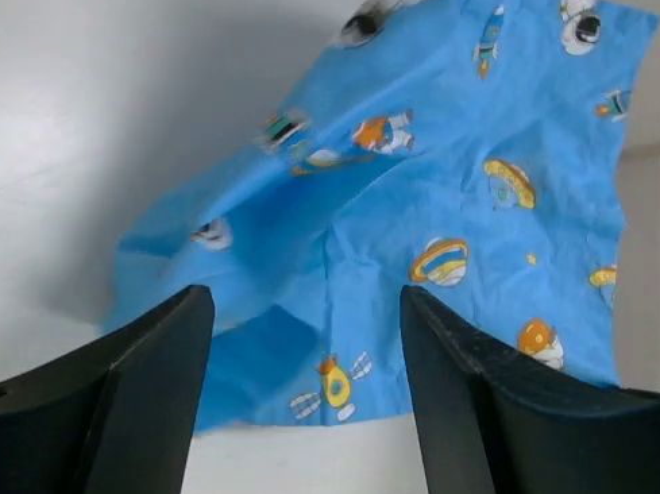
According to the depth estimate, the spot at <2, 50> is 27.5 centimetres from the camera.
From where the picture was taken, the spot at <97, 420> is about 7.6 centimetres away.
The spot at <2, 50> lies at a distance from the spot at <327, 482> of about 39.4 centimetres.
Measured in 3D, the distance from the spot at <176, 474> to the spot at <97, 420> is 4.6 centimetres.
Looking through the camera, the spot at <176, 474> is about 11.5 centimetres away.
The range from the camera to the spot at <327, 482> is 45.3 centimetres.
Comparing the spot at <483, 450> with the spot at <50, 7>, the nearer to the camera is the spot at <483, 450>.
